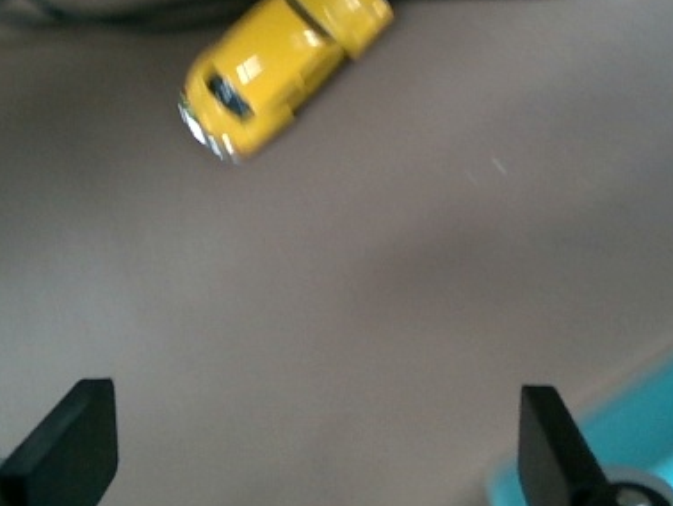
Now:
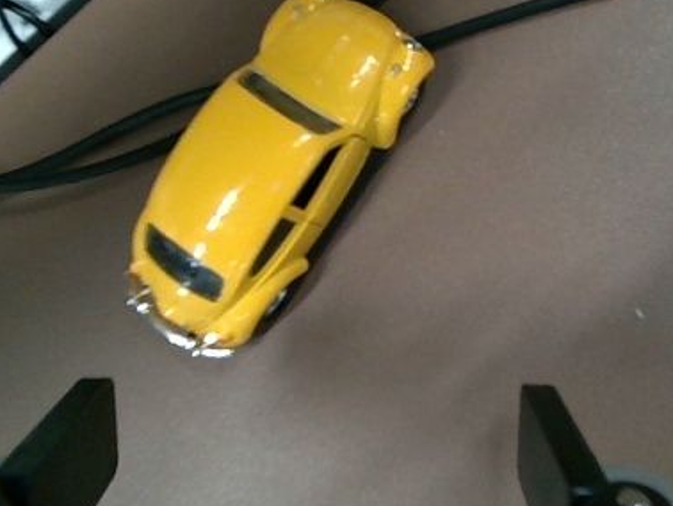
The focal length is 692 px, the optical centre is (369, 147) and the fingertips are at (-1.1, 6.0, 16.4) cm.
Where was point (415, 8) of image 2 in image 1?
out of view
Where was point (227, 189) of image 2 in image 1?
[265, 59]
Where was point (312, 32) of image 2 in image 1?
out of view
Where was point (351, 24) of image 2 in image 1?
out of view
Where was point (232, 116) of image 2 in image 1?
[276, 17]
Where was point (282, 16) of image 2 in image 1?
out of view
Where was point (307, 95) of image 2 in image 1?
[318, 15]
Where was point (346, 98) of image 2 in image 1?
[339, 23]
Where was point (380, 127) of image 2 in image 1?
[354, 45]
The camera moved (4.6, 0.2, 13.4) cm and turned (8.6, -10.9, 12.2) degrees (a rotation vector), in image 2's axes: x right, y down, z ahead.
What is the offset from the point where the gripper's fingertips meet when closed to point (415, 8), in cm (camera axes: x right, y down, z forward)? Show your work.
Match in image 1: out of view, so can't triangulate
Estimated depth ≈ 21.8 cm
Right of the camera = (x - centre x) × depth / focal length = (415 - 369) × 21.8 / 692 = 1.4 cm
Down from the camera = (y - centre y) × depth / focal length = (8 - 147) × 21.8 / 692 = -4.4 cm
From the fingertips = (right, down, depth) - fingertips = (1.4, -4.4, 21.8) - (-1.1, 6.0, 16.4) = (2.5, -10.4, 5.4) cm
Between the fingers? no
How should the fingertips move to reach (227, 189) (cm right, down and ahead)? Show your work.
Match in image 1: (265, 59)
Lens distortion: small
Corrected for the turn = (265, 59) rotated by (-8.6, 10.9, -12.2) degrees = (392, 173)
Disparity in x = 392 - 227 = 165 px
Pixels from centre = 392 - 369 = 23 px
Depth = (focal length × move right - pixels from centre × move ahead) / disparity = (692 × 4.6 - 23 × 13.4) / 165 = (3183.2 - 308.2) / 165 = 2875 / 165 = 17.4 cm
Right of the camera = (x - centre x) × depth / focal length = (227 - 369) × 17.4 / 692 = -3.6 cm
Down from the camera = (y - centre y) × depth / focal length = (189 - 147) × 17.4 / 692 = 1.1 cm
From the fingertips = (right, down, depth) - fingertips = (-3.6, 1.1, 17.4) - (-1.1, 6.0, 16.4) = (-2.5, -4.9, 1.0) cm
Between the fingers? no
